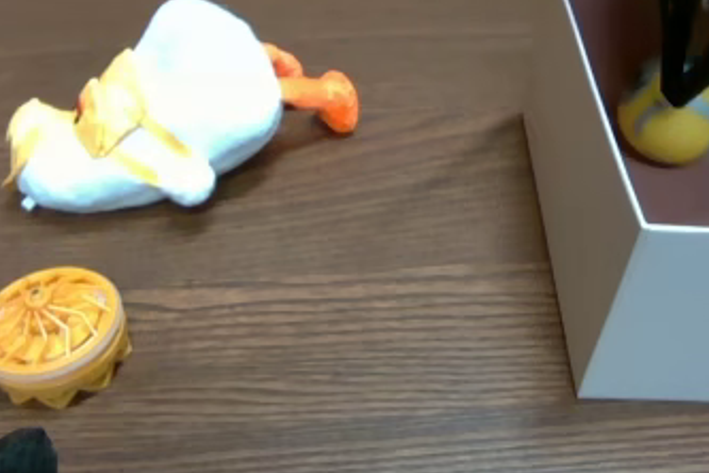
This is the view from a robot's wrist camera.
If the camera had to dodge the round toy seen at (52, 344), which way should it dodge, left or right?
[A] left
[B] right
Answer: B
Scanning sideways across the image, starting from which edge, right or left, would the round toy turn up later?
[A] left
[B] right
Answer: B
